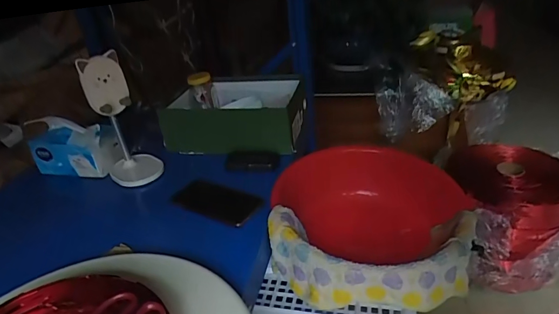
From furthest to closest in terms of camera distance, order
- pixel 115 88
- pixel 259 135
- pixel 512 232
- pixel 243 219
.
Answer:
pixel 512 232 → pixel 259 135 → pixel 115 88 → pixel 243 219

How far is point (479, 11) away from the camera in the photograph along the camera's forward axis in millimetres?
1670

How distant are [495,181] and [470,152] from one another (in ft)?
0.485

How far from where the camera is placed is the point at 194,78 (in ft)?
3.240

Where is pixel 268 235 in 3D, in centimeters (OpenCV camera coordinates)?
(-1.7, 12.8, 62.7)

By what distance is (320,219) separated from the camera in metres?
0.819

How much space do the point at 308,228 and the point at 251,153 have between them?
0.668 feet

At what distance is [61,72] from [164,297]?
829 mm

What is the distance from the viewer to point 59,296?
46.2cm

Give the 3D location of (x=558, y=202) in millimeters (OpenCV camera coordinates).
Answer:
(750, 123, 1038)

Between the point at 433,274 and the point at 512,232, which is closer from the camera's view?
the point at 433,274

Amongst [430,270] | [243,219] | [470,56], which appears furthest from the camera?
[470,56]

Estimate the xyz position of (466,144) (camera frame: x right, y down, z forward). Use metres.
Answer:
(0.705, -0.048, 1.453)

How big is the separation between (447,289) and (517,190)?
672 millimetres

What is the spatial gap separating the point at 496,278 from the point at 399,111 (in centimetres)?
64.0

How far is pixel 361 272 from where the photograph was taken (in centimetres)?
53.2

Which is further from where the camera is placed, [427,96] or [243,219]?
[427,96]

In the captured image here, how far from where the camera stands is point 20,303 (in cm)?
45.7

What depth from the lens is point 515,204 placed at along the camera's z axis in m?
1.054

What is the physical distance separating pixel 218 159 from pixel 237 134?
0.080 m

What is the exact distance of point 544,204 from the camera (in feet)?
3.397

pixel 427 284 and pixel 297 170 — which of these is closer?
pixel 427 284

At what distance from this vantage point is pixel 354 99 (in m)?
1.625
